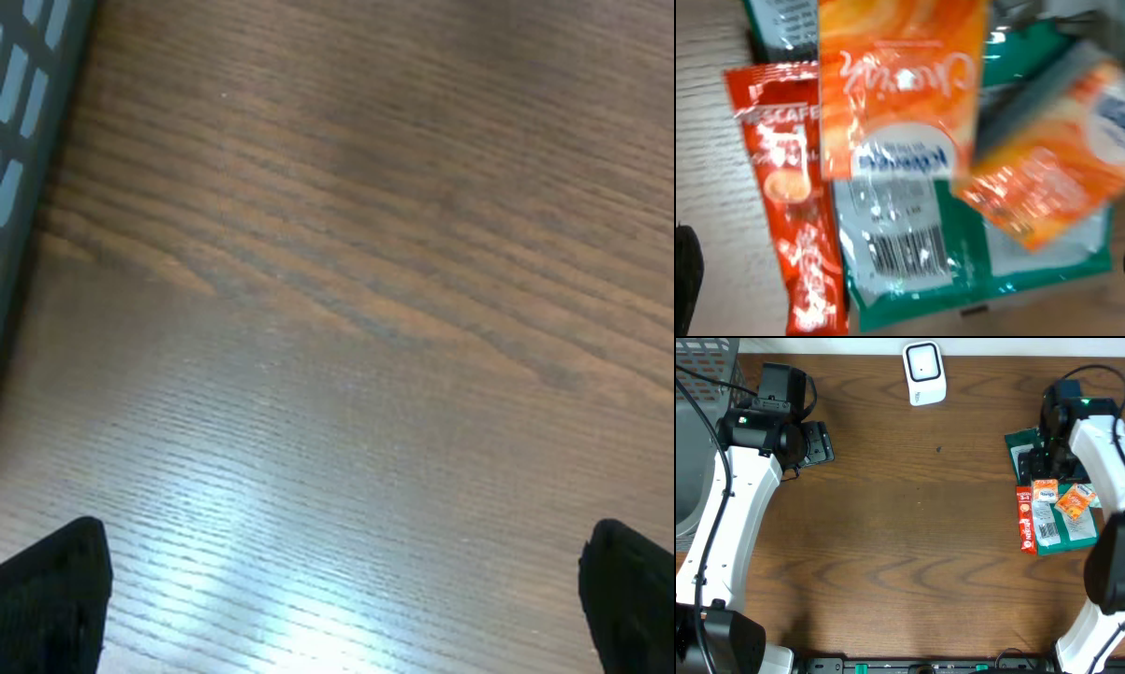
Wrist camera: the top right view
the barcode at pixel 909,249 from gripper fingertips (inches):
4.1
